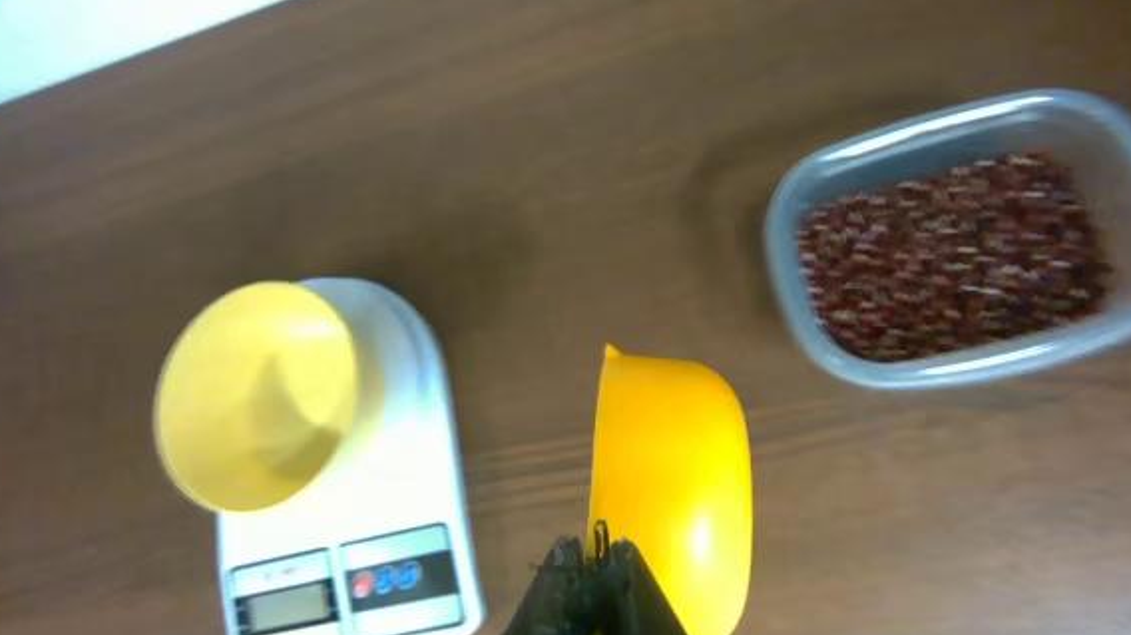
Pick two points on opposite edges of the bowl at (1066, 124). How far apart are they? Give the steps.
Actual size ≈ 12.4 cm
Opposite edges: (946, 109), (1012, 376)
Apparent size = √((1012 - 946)² + (376 - 109)²) = 275 px
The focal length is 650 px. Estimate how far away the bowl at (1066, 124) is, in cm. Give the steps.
Depth = focal length · actual size / apparent size = 650 · 12.4 / 275 = 29.3 cm
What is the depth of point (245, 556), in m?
0.38
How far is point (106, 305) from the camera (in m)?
0.47
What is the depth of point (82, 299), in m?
0.48
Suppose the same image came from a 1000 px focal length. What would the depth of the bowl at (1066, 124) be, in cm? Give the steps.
Depth = focal length · actual size / apparent size = 1000 · 12.4 / 275 = 45.1 cm
